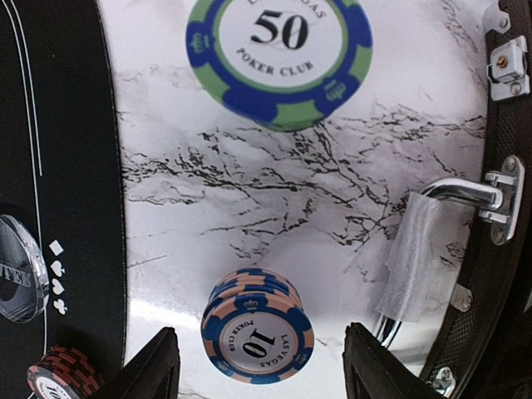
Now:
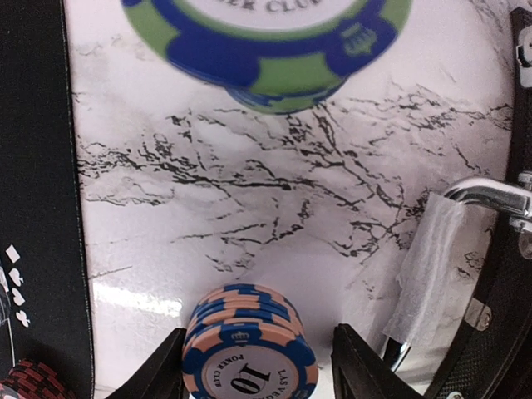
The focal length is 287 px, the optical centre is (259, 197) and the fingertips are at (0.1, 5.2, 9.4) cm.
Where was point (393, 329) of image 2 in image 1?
[384, 307]
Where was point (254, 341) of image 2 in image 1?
[262, 308]
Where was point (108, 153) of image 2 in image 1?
[149, 162]
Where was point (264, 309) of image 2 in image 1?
[268, 285]
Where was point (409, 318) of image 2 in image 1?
[397, 296]
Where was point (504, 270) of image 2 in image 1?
[481, 257]
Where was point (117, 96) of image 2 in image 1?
[156, 115]
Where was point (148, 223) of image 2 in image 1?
[182, 218]
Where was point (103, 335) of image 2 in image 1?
[136, 317]
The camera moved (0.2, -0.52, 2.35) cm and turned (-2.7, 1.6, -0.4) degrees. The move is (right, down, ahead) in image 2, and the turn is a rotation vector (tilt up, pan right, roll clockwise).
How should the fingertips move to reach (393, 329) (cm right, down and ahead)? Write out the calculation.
Match in image 1: (384, 307)
Lens distortion: too large to triangulate
Depth ≈ 8.5 cm
Right of the camera ≈ 4.7 cm
Down from the camera ≈ 4.6 cm
Offset = (right, down, depth) - fingertips = (4.7, 4.6, 8.5) - (0.1, 5.2, 9.4) = (4.6, -0.6, -0.9) cm
Between the fingers? maybe
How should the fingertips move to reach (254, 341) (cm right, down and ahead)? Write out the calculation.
Match in image 1: (262, 308)
Lens distortion: too large to triangulate
Depth ≈ 7.0 cm
Right of the camera ≈ -0.1 cm
Down from the camera ≈ 3.8 cm
Offset = (right, down, depth) - fingertips = (-0.1, 3.8, 7.0) - (0.1, 5.2, 9.4) = (-0.2, -1.4, -2.4) cm
Between the fingers? no
